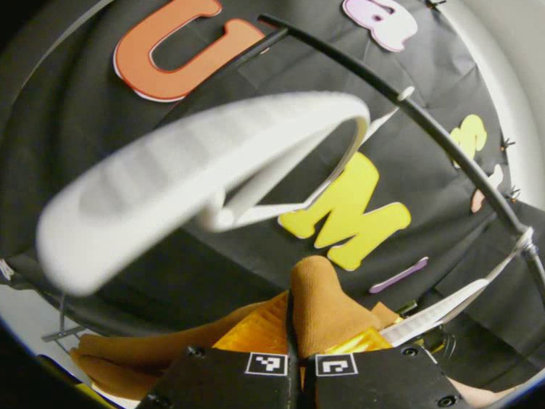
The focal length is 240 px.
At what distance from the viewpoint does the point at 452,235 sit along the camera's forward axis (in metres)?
0.706

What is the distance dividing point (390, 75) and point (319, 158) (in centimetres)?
31.2

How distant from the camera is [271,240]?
540 millimetres

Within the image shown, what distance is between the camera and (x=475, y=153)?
571 millimetres

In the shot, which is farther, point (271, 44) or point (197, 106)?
point (197, 106)

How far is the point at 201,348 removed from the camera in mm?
71

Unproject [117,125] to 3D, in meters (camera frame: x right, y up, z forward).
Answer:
(-0.352, 0.185, 0.400)

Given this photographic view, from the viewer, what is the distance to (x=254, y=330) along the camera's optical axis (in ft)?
0.308

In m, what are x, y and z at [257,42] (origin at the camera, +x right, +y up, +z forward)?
(-0.026, 0.208, 0.204)

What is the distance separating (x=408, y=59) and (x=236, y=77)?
0.451m

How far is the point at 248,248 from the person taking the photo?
535 millimetres

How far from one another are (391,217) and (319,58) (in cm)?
50.9

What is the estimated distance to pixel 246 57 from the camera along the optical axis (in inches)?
8.09

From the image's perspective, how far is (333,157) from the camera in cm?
49.8

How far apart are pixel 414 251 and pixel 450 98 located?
606 mm

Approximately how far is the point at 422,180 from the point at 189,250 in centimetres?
66.7

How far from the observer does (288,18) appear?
346 mm

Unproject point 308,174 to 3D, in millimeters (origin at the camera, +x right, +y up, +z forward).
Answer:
(79, 76, 507)

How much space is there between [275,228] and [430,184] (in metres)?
0.494

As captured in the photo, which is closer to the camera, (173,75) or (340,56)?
(340,56)

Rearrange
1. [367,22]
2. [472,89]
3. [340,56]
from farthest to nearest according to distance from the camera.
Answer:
[472,89], [367,22], [340,56]

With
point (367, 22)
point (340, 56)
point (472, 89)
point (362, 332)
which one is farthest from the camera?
point (472, 89)

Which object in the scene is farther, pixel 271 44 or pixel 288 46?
pixel 288 46
